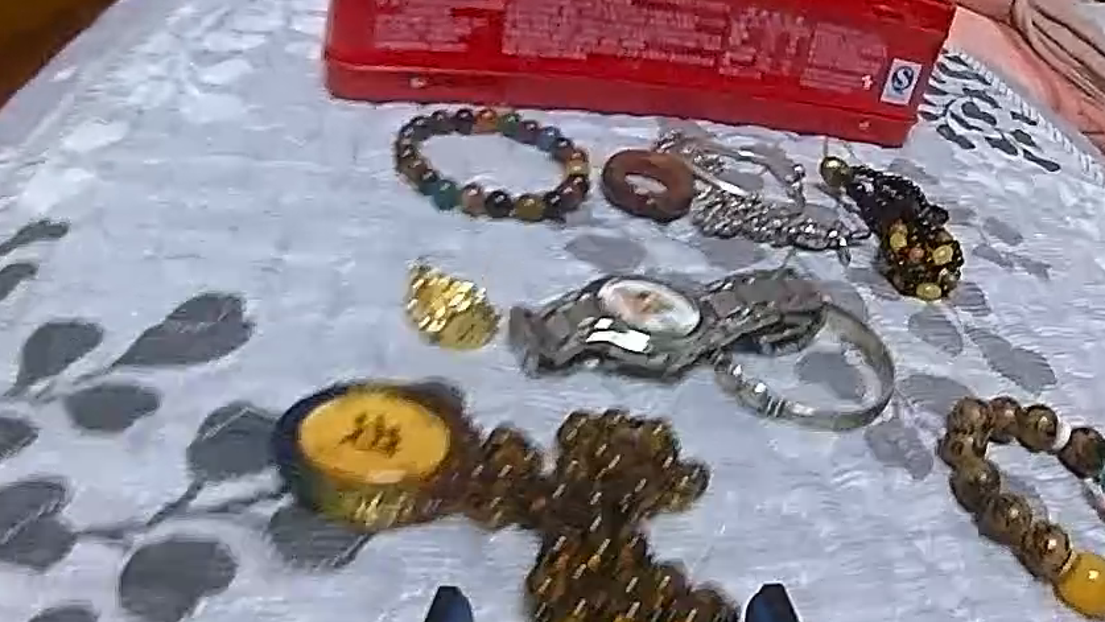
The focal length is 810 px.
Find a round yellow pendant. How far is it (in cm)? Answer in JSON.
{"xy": [370, 436], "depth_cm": 14.5}
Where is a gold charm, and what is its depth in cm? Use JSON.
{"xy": [444, 305], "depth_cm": 18.1}
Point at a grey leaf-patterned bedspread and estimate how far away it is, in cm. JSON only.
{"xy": [3, 556], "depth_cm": 11.3}
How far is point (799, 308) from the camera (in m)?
0.195
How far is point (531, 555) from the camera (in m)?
0.141
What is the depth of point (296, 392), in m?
0.159
